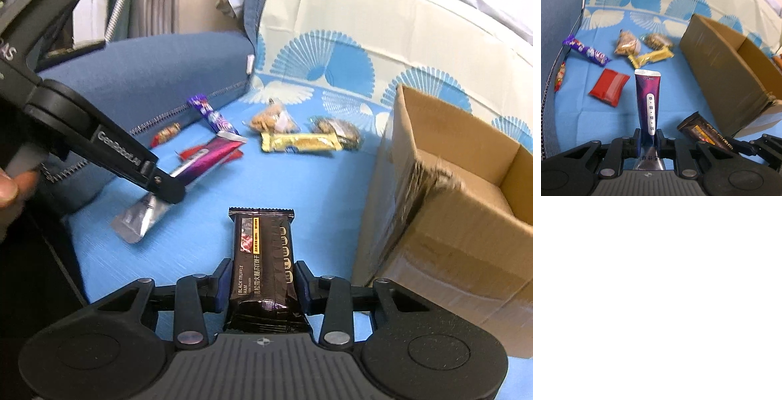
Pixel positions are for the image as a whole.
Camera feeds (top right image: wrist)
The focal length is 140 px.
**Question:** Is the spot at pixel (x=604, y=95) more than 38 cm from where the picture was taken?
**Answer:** no

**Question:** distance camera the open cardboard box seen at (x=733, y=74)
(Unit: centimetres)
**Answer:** 23.8 cm

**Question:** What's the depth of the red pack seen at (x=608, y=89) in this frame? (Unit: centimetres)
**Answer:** 22.8 cm

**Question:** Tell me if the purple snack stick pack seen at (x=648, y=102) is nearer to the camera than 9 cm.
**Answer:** no

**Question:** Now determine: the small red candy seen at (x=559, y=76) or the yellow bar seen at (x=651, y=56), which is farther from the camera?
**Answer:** the yellow bar

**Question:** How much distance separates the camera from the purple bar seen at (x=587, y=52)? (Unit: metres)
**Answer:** 0.253 m

